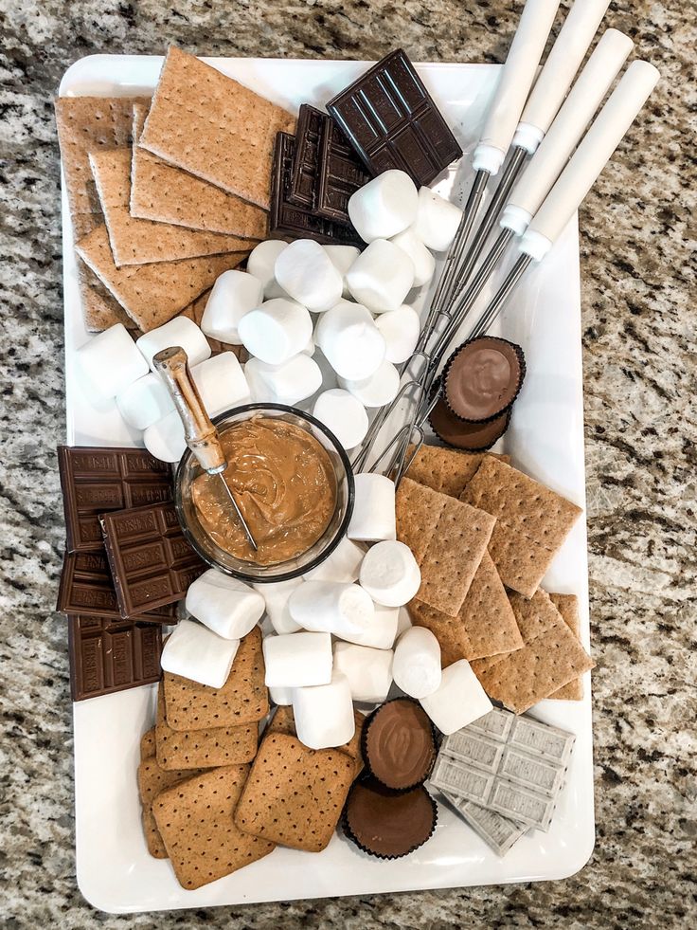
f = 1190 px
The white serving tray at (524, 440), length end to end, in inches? 18.7 inches
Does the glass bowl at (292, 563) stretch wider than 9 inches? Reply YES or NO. NO
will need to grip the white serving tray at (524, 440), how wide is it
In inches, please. 12.0 inches
